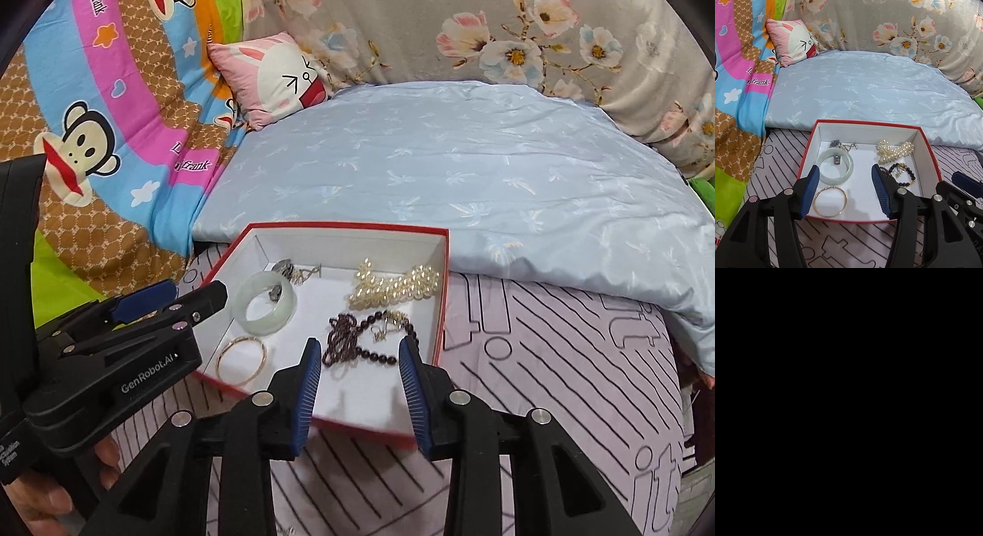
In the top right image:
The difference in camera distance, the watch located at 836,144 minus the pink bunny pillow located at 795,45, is -30 cm.
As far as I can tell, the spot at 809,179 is 9 cm from the camera.
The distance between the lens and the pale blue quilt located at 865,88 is 41 cm.
